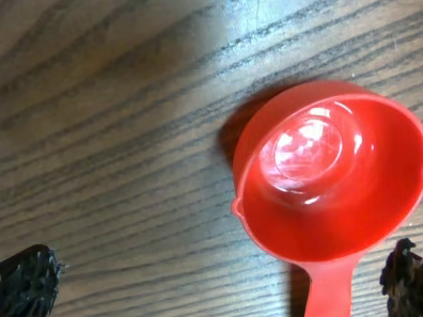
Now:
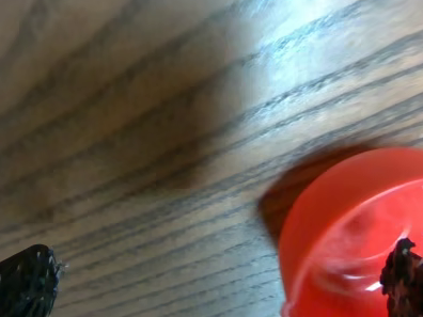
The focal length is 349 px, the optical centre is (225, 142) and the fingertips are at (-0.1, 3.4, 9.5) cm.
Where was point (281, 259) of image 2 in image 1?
[233, 173]
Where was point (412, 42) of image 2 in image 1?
out of view
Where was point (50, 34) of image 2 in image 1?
out of view
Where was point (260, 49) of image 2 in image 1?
[214, 2]
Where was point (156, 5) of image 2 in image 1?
out of view
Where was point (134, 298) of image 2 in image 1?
[117, 215]
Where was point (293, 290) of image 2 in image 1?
[239, 188]
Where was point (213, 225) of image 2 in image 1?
[181, 152]
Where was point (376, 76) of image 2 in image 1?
[312, 25]
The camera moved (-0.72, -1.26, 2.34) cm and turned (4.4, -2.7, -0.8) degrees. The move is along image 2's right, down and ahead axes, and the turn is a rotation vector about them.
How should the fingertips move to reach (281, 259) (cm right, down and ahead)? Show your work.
Match in image 1: (233, 173)
Lens distortion: small
With the camera's turn undone = (233, 173) rotated by (-4.4, 2.7, 0.8) degrees = (249, 201)
Parallax in y = 201 - 259 = -58 px
Pixels from centre = 201 - 142 = 59 px
Depth = (focal length · move down - pixels from centre · move ahead) / parallax = (349 · (-1.26) - 59 · 2.34) / (-58) = (-439.74 - 138.06) / (-58) = -577.8 / (-58) = 10.0 cm
Right of the camera = (x - centre x) · depth / focal length = (281 - 225) · 10.0 / 349 = 1.6 cm
Down from the camera = (y - centre y) · depth / focal length = (259 - 142) · 10.0 / 349 = 3.4 cm
Offset = (right, down, depth) - fingertips = (1.6, 3.4, 10.0) - (-0.1, 3.4, 9.5) = (1.7, 0.0, 0.5) cm
Between the fingers? yes
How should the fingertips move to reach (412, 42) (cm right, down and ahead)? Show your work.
Match in image 1: out of view, so can't triangulate
Depth by eye ≈ 10.1 cm
Right of the camera = (x - centre x) · depth / focal length = (412 - 225) · 10.1 / 349 = 5.4 cm
Down from the camera = (y - centre y) · depth / focal length = (42 - 142) · 10.1 / 349 = -2.9 cm
Offset = (right, down, depth) - fingertips = (5.4, -2.9, 10.1) - (-0.1, 3.4, 9.5) = (5.5, -6.3, 0.6) cm
Between the fingers? no
